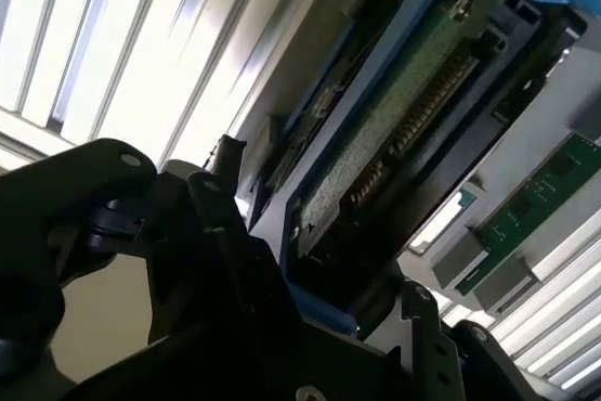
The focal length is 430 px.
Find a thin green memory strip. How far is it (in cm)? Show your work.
Pixel: (578, 157)
Opposite edges: (522, 185), (549, 215)
Size in the image = sqrt((549 - 522)**2 + (215 - 185)**2) = 40 px
Physical size ~ 2.2 cm
Depth = focal length * physical size / size in the image = 430 * 2.2 / 40 = 23.7 cm
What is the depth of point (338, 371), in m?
0.082
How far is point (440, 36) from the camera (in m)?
0.080
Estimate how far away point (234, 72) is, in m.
0.221
